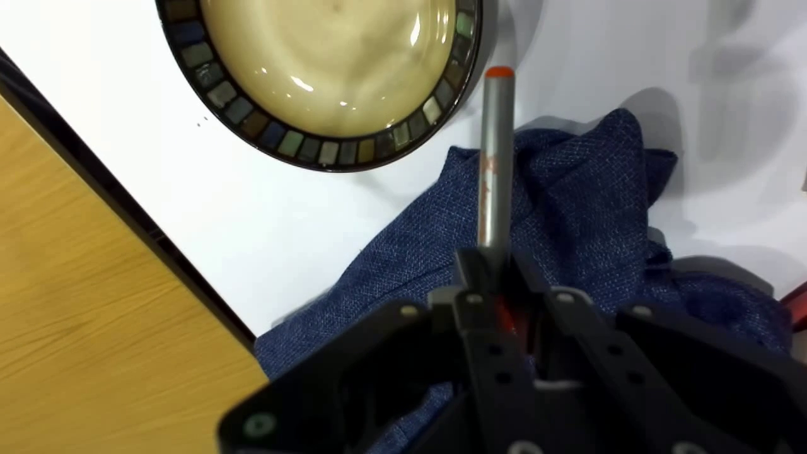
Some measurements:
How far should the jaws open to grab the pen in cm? 1.1
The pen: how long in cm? 6.5
